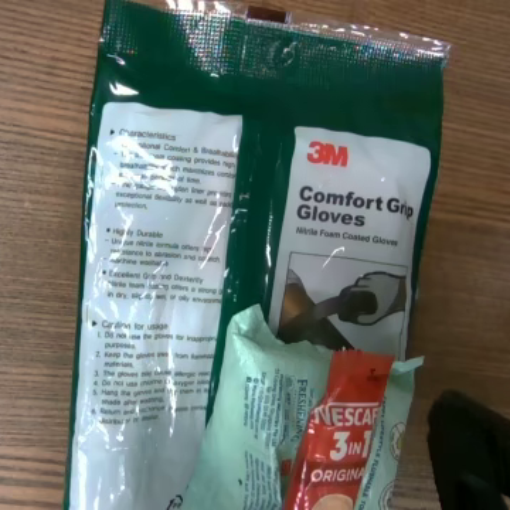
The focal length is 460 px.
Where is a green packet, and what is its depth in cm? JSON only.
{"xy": [268, 108], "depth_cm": 17.1}
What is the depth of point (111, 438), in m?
0.17
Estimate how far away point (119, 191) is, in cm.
16.4
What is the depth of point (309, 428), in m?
0.13
